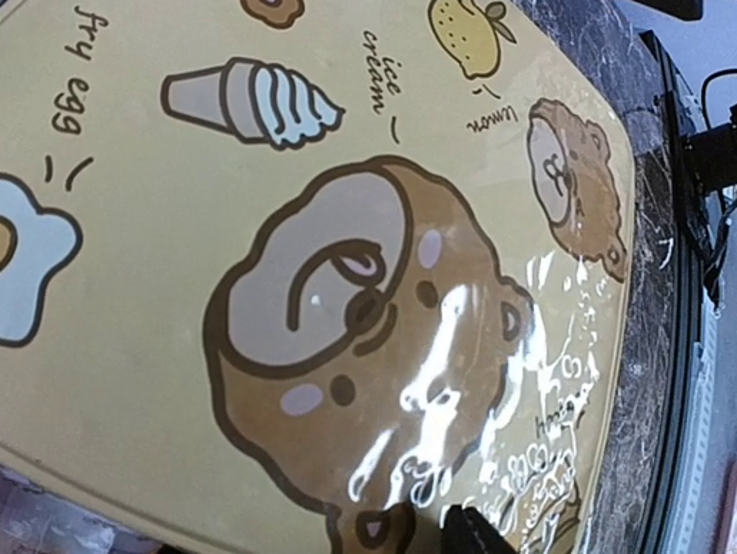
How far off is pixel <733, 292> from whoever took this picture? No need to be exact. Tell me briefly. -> That's 0.49 meters.
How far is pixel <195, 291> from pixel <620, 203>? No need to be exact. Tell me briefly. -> Approximately 0.15 meters.
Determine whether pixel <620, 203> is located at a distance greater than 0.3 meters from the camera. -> No
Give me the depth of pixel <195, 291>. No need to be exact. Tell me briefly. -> 0.08 meters from the camera.
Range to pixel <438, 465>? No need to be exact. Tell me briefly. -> 0.10 meters.
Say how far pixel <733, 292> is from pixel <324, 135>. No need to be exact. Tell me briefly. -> Looks like 0.61 meters.
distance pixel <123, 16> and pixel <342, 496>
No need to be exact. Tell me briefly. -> Just about 0.10 meters.
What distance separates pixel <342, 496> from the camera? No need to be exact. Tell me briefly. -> Approximately 0.09 meters.
